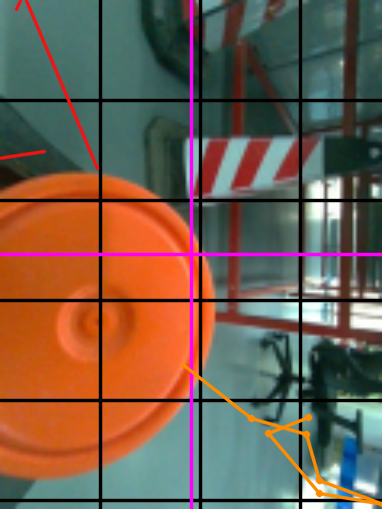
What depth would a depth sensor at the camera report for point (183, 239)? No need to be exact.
7 cm
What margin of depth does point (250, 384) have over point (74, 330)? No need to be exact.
188 cm
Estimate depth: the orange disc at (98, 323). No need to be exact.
6 cm
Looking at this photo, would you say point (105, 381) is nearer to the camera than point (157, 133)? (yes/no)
yes
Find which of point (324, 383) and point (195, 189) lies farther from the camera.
point (324, 383)
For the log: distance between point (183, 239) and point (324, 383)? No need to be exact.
209 cm
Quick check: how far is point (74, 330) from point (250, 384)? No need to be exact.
206 cm
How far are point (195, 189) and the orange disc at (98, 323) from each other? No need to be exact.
101 cm
